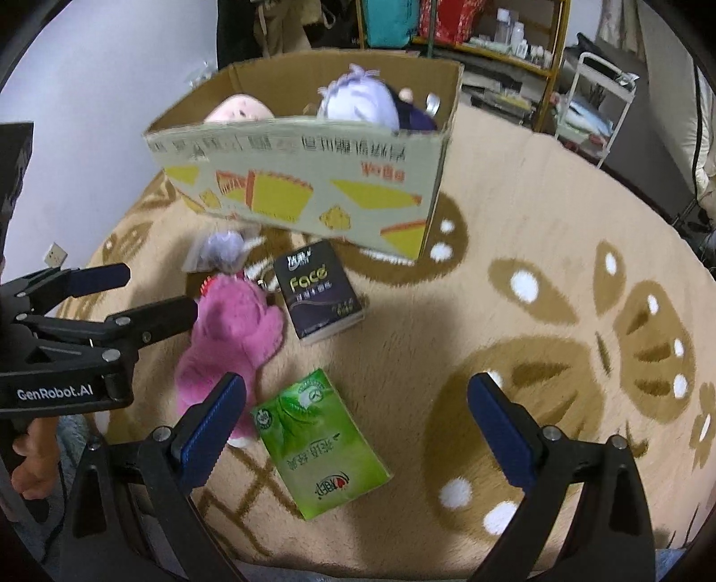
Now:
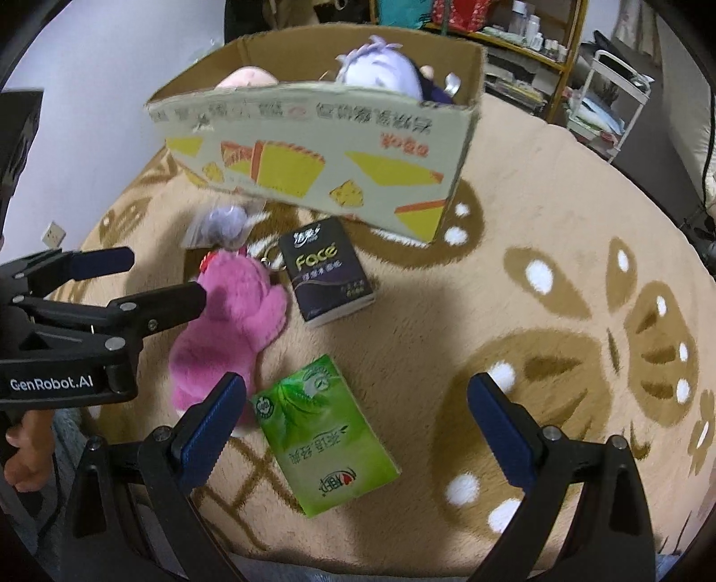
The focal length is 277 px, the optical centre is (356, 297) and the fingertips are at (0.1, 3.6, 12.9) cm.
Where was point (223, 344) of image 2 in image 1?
[225, 361]
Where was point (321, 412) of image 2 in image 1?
[315, 422]
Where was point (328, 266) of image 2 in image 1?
[319, 287]
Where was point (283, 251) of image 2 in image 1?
[278, 274]
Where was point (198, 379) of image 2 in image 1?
[202, 393]
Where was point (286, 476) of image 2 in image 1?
[286, 483]
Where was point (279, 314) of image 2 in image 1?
[275, 333]
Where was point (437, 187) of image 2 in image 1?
[417, 208]
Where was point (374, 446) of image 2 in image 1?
[366, 452]
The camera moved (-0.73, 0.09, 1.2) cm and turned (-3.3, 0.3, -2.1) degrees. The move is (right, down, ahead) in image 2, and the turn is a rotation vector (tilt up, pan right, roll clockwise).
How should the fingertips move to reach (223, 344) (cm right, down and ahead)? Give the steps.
Same point in image 1: (225, 361)
Lens distortion: too large to triangulate
Depth by eye ≈ 14.3 cm
Right of the camera ≈ -7.6 cm
Down from the camera ≈ 2.7 cm
Offset = (right, down, depth) - fingertips = (-7.6, 2.7, 14.3) - (0.1, 3.6, 12.9) = (-7.7, -0.9, 1.4) cm
Between the fingers? no
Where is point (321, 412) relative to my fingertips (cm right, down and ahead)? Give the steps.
Same point in image 1: (315, 422)
Lens distortion: small
Corrected for the turn = (315, 422) rotated by (3.3, -0.3, 2.1) degrees = (310, 402)
Disparity in x = 310 - 321 = -11 px
Pixels from centre = 310 - 356 = -46 px
Depth = (focal length · move right - pixels from centre · move ahead) / disparity = (277 · (-0.73) - (-46) · 1.2) / (-11) = (-202.21 - (-55.2)) / (-11) = -147.01 / (-11) = 13.4 cm
Right of the camera ≈ -1.8 cm
Down from the camera ≈ 6.0 cm
Offset = (right, down, depth) - fingertips = (-1.8, 6.0, 13.4) - (0.1, 3.6, 12.9) = (-1.9, 2.4, 0.5) cm
Between the fingers? no
